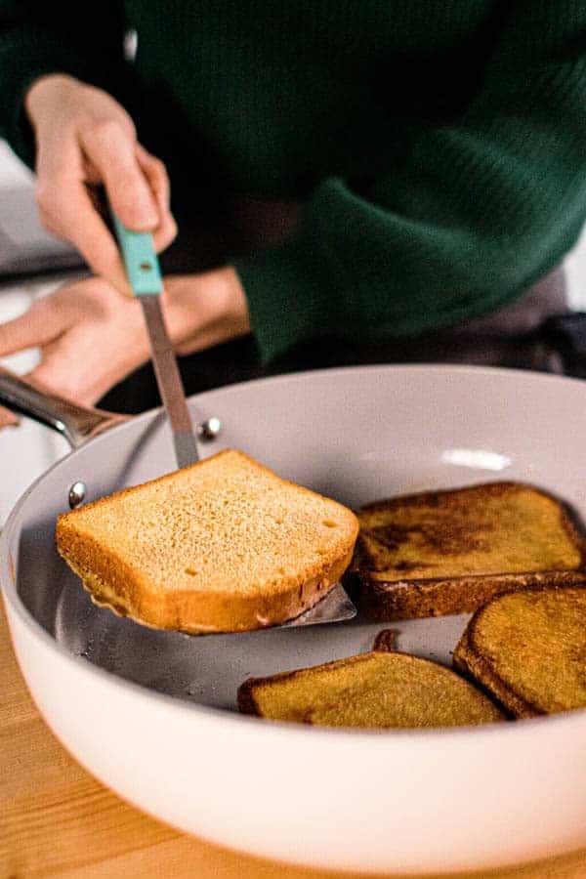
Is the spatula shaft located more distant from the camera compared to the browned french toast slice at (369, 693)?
Yes
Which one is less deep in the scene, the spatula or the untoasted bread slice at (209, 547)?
Weighing the spatula against the untoasted bread slice at (209, 547) for camera distance, the nearer is the untoasted bread slice.
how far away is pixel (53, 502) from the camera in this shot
The range from the camera to pixel (53, 502) is 51.6 cm.
